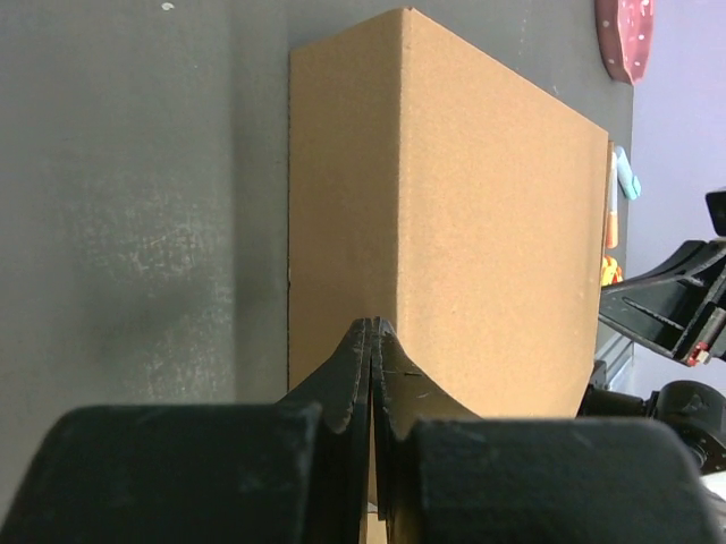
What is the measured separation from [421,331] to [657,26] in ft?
2.46

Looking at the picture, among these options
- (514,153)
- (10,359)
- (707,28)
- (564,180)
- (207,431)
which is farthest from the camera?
(707,28)

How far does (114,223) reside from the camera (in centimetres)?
14.0

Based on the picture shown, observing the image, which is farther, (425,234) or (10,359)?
(425,234)

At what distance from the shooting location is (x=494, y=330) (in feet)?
0.70

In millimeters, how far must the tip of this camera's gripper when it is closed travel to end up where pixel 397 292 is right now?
16

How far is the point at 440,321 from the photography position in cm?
17.6

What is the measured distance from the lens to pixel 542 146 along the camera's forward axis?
0.791ft

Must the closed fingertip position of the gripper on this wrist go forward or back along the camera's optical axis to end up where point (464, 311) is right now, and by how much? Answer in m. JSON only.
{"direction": "forward", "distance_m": 0.040}

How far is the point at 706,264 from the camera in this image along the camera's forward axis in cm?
34.2

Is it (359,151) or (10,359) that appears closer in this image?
(10,359)

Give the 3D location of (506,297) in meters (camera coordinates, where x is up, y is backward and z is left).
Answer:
(-0.012, -0.219, -0.068)

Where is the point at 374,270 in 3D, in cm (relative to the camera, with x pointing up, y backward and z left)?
(0.1, -16.1, -0.2)

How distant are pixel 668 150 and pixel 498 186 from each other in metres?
0.63

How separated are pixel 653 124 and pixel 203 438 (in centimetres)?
82.0

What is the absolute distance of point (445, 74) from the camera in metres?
0.17

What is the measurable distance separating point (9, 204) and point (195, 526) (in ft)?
0.43

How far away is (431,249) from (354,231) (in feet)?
0.10

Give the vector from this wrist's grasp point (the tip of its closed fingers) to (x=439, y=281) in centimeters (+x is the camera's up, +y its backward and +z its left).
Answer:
(1.6, -2.4, -2.7)

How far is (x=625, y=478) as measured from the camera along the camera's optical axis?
3.0 cm

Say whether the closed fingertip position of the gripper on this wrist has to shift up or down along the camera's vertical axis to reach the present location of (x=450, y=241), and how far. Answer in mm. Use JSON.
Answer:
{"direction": "up", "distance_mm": 31}

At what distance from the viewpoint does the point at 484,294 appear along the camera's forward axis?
0.20 m

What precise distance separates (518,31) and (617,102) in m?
0.32

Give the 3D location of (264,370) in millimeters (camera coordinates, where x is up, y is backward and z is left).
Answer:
(-41, -187, 44)

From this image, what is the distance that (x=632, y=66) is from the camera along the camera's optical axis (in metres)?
0.57

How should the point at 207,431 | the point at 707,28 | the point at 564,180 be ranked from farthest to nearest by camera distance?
the point at 707,28
the point at 564,180
the point at 207,431

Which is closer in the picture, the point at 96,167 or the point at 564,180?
the point at 96,167
